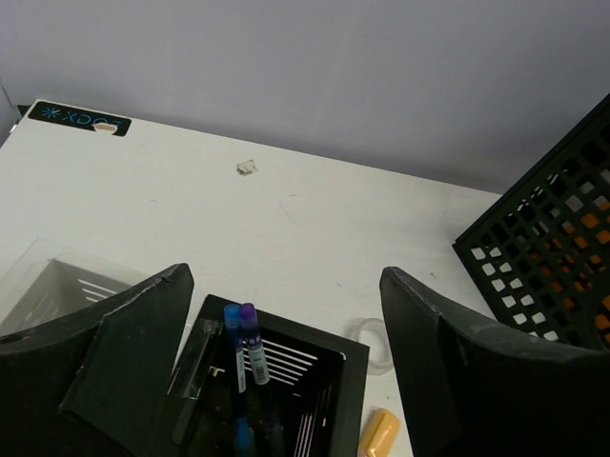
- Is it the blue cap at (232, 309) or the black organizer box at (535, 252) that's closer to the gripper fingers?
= blue cap
